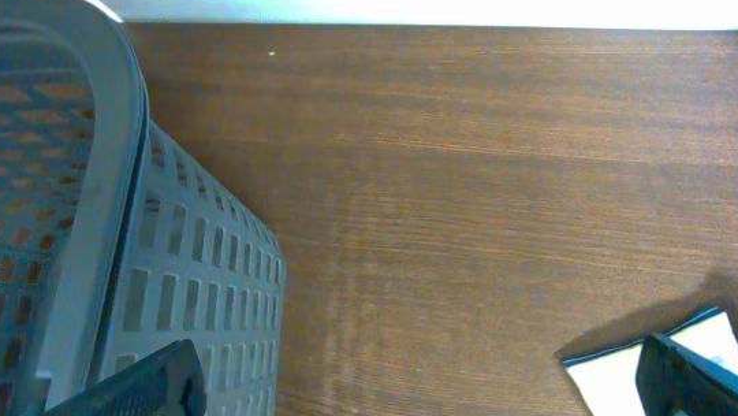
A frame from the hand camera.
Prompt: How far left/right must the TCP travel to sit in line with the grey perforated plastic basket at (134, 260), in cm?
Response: 12.5 cm to the left

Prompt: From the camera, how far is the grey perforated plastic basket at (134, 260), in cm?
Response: 19.2 cm

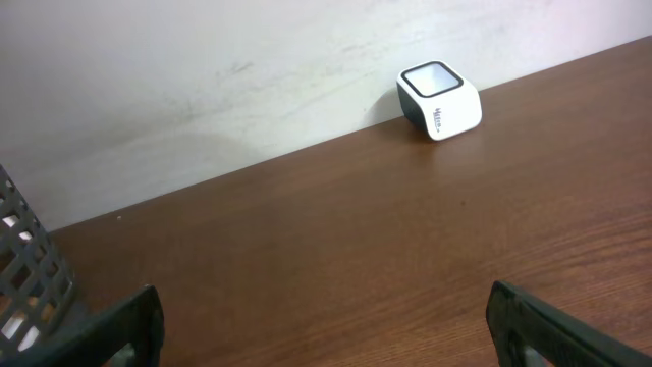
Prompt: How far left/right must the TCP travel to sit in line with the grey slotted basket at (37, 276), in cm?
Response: 29.7 cm to the left

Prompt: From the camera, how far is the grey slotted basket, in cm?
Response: 33.5 cm

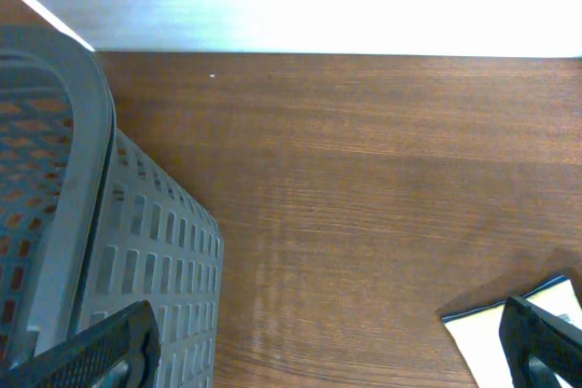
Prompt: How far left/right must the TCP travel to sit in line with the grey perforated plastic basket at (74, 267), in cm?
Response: 11.5 cm to the left

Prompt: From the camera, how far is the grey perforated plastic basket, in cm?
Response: 15.6 cm

